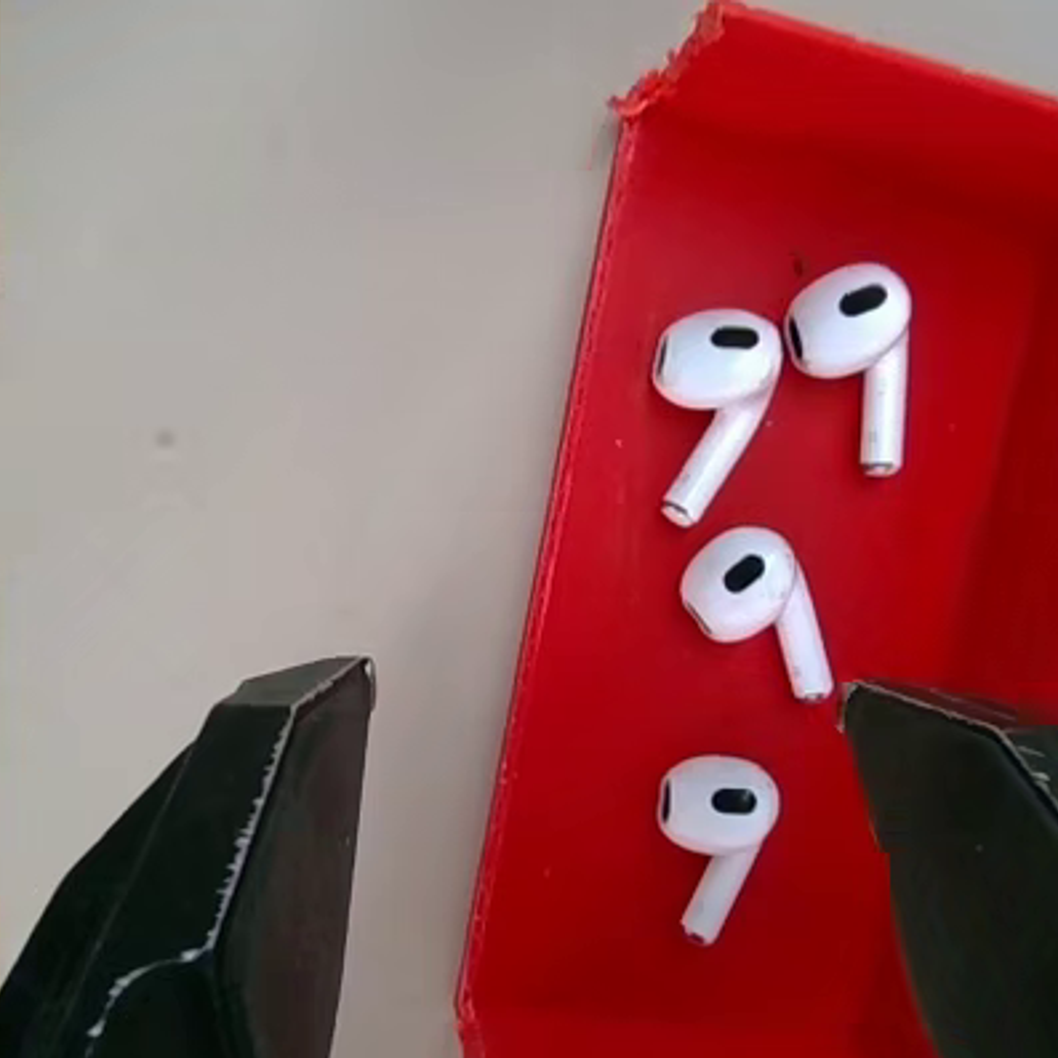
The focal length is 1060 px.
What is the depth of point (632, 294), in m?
0.162
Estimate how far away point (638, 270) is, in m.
0.162
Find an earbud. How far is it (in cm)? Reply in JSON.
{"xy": [742, 587], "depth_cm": 16.1}
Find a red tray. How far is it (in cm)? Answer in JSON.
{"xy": [790, 153], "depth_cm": 15.8}
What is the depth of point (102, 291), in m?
0.152
